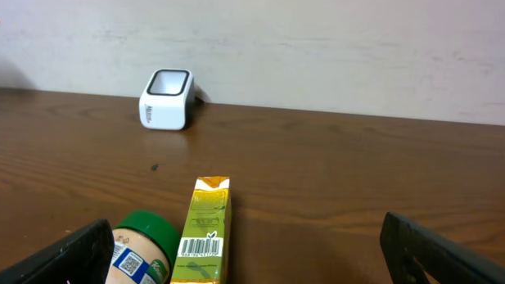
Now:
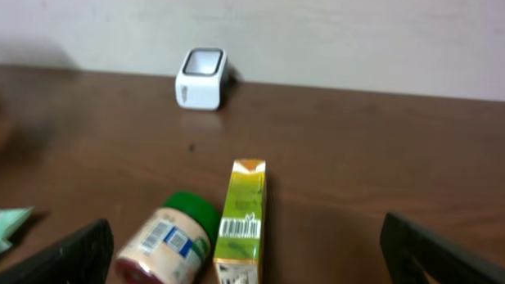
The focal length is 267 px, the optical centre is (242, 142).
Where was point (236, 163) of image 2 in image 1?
[198, 180]
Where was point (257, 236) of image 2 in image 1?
[219, 255]
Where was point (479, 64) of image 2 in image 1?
[423, 88]
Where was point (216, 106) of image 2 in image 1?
[181, 126]
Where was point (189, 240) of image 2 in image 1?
[144, 262]
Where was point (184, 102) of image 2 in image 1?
[148, 122]
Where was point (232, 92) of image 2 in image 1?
[198, 112]
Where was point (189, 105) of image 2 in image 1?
[153, 125]
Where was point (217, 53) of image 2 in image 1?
[183, 74]
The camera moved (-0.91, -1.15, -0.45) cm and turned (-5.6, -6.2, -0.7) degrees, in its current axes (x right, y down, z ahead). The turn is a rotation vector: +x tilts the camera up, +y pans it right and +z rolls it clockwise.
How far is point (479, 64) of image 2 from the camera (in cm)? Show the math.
Match in image 1: (423, 88)
Lens distortion: small
With the camera's turn undone = (423, 88) rotated by (5.6, 6.2, 0.7) degrees = (475, 57)
Parallax in y = 57 − 64 = -7 px, too small to triangulate
Depth by eye ≈ 47.4 cm
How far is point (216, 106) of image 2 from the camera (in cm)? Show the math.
Match in image 1: (181, 126)
Lens distortion: small
With the camera's turn undone = (181, 126) rotated by (5.6, 6.2, 0.7) degrees = (211, 100)
Parallax in y = 100 − 106 = -6 px, too small to triangulate
Depth by eye ≈ 51.0 cm
